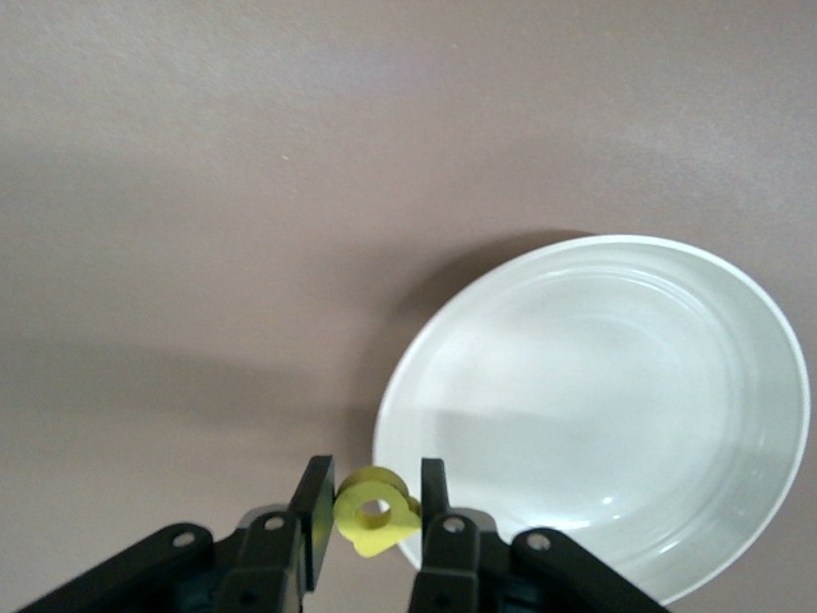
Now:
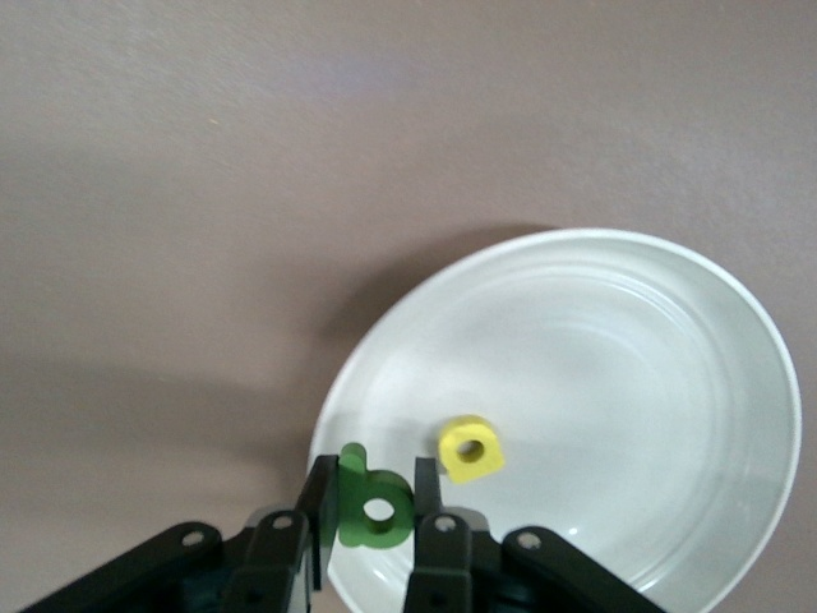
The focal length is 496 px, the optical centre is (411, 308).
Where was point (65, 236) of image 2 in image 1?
[168, 258]
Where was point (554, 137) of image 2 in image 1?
[577, 152]
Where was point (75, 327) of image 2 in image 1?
[178, 332]
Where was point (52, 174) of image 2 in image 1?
[157, 208]
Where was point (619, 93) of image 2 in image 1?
[635, 111]
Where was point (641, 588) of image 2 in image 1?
[667, 547]
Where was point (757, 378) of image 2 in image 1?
[768, 359]
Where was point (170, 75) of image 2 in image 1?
[249, 121]
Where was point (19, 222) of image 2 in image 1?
[133, 249]
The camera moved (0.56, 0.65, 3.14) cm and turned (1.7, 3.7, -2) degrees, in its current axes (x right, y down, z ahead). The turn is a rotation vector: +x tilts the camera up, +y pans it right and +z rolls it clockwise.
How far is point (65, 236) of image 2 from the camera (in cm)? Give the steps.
Same point in image 1: (168, 258)
Lens distortion: small
Corrected for the turn = (168, 258) rotated by (-1.7, -3.7, 2) degrees = (129, 262)
Disparity in x = 129 - 65 = 64 px
Pixels from centre = 129 - 411 = -282 px
Depth = (focal length * move right - pixels from centre * move ahead) / disparity = (496 * 0.56 - (-282) * 3.14) / 64 = (277.76 - (-885.48)) / 64 = 1163.24 / 64 = 18.2 cm
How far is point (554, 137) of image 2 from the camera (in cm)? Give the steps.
Same point in image 1: (577, 152)
Lens distortion: small
Corrected for the turn = (577, 152) rotated by (-1.7, -3.7, 2) degrees = (546, 176)
Disparity in y = 176 - 137 = 39 px
Pixels from centre = 176 - 308 = -132 px
Depth = (focal length * move down - pixels from centre * move ahead) / disparity = (496 * 0.65 - (-132) * 3.14) / 39 = (322.4 - (-414.48)) / 39 = 736.88 / 39 = 18.9 cm
